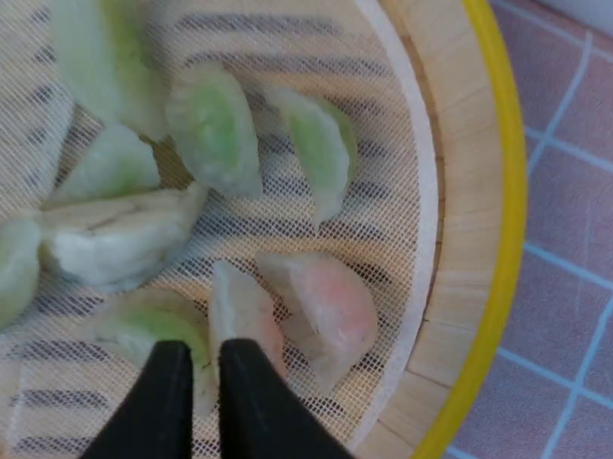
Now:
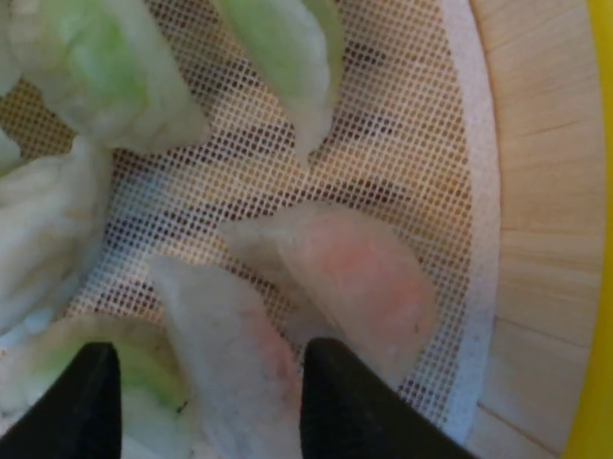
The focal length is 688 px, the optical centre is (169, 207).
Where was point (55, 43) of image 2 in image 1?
[194, 120]
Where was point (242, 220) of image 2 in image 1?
[271, 252]
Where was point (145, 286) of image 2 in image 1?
[201, 278]
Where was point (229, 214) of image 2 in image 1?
[263, 247]
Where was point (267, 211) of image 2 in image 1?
[287, 250]
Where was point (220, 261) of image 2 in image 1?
[251, 274]
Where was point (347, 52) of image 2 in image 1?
[358, 168]
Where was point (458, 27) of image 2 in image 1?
[426, 171]
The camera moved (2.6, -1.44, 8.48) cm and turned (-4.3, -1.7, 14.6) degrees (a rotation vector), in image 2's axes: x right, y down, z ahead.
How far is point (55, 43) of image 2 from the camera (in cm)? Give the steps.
Same point in image 1: (194, 120)
Lens distortion: small
Corrected for the turn = (194, 120) rotated by (4.3, 1.7, -14.6) degrees = (185, 61)
Parallax in x = 185 - 55 = 130 px
Pixels from centre = 185 - 169 = 16 px
Depth = (focal length · move right - pixels from centre · move ahead) / parallax = (688 · 2.6 - 16 · 8.48) / 130 = (1788.8 - 135.68) / 130 = 1653.12 / 130 = 12.7 cm
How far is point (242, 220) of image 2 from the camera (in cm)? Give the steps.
Same point in image 1: (271, 252)
Lens distortion: small
Corrected for the turn = (271, 252) rotated by (4.3, 1.7, -14.6) degrees = (293, 171)
Parallax in x = 293 - 242 = 51 px
Pixels from centre = 293 - 169 = 124 px
Depth = (focal length · move right - pixels from centre · move ahead) / parallax = (688 · 2.6 - 124 · 8.48) / 51 = (1788.8 - 1051.52) / 51 = 737.28 / 51 = 14.5 cm
